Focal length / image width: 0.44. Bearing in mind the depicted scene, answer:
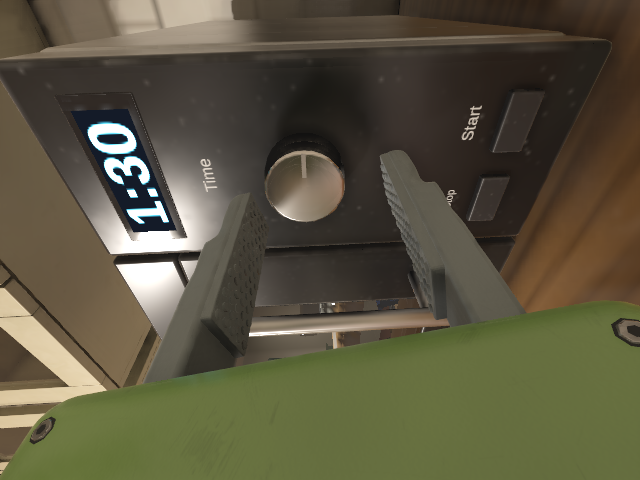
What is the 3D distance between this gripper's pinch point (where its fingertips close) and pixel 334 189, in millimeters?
7

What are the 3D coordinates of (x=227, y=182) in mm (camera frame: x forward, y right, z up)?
(163, -51, 32)

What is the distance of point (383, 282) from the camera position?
0.220m

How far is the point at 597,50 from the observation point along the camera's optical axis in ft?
0.435

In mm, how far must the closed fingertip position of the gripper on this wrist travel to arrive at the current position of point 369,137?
37

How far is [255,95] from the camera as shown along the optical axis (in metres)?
0.137

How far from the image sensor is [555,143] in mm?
159

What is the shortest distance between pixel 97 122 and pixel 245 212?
8.8 centimetres

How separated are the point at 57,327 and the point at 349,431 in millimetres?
608

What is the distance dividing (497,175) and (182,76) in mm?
169

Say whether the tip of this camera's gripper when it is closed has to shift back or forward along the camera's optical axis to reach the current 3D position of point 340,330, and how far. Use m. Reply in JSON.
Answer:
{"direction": "forward", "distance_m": 0.036}

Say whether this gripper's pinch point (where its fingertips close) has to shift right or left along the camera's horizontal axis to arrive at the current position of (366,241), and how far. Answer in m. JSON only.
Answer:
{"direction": "right", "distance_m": 0.031}

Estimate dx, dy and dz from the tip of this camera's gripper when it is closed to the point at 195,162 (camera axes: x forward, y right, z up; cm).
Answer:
(1.1, -6.5, 1.4)

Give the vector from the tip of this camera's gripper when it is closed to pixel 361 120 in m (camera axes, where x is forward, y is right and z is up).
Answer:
(0.002, 0.021, 0.033)

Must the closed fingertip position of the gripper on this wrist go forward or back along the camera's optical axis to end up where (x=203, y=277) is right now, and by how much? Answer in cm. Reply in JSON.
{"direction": "back", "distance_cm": 4.9}

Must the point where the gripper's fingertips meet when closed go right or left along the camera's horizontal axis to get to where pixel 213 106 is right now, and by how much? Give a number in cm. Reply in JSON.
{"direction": "left", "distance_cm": 5.0}

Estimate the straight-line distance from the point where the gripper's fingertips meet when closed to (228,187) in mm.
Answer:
55

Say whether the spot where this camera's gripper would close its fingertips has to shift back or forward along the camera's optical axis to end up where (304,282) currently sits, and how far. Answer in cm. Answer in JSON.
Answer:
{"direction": "forward", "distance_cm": 7.2}

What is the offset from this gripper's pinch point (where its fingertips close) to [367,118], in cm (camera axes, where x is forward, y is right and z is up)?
(0.2, 2.4, 3.4)

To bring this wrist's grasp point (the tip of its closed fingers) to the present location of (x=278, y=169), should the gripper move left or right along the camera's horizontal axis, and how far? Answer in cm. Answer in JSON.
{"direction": "left", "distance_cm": 1.9}
